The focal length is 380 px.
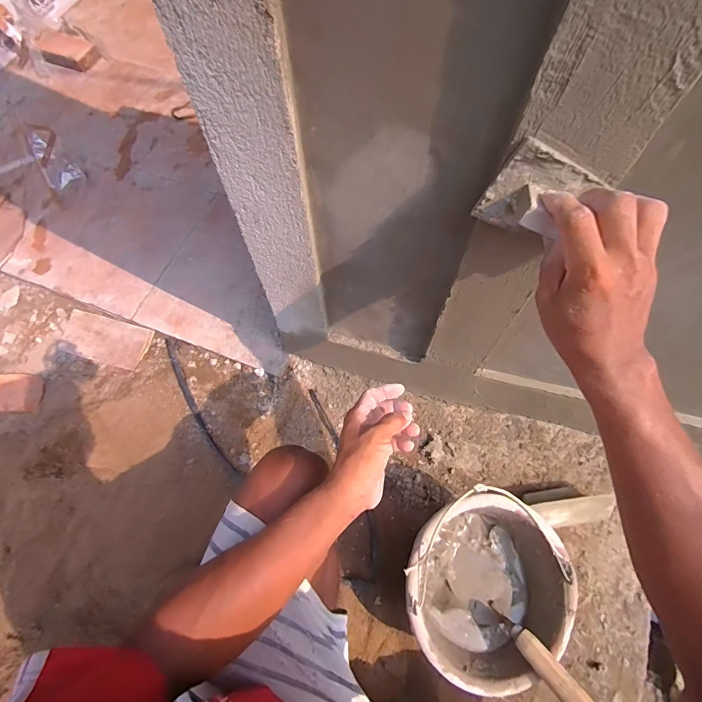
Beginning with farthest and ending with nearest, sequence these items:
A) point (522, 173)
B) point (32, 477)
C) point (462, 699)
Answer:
point (32, 477), point (462, 699), point (522, 173)

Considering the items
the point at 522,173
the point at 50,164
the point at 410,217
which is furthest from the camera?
the point at 50,164

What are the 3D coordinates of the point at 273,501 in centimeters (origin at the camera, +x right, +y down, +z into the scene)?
(-8.5, 16.5, 41.8)

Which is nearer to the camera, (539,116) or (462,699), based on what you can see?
(539,116)

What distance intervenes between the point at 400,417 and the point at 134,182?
978mm

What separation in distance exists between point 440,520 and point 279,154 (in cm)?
51.0

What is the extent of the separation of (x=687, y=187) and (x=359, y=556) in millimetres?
661

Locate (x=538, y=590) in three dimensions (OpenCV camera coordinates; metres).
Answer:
(0.286, 0.366, 0.582)

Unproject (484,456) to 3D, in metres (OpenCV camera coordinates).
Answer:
(0.265, 0.209, 0.755)

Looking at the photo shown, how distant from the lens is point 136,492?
2.254 feet

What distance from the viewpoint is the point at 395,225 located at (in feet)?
1.37

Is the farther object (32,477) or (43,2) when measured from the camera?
(43,2)

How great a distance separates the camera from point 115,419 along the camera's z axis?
770 millimetres

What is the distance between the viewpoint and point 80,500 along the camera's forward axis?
0.68m

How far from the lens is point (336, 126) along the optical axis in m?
0.33

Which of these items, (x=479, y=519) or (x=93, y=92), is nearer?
(x=479, y=519)

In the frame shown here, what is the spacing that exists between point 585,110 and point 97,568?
2.772ft

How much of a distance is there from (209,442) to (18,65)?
4.295 ft

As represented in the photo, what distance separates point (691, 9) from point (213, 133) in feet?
1.13

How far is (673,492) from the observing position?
0.862 feet

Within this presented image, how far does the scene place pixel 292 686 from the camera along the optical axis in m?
0.39

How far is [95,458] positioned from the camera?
72.5 cm

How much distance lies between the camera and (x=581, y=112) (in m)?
0.26
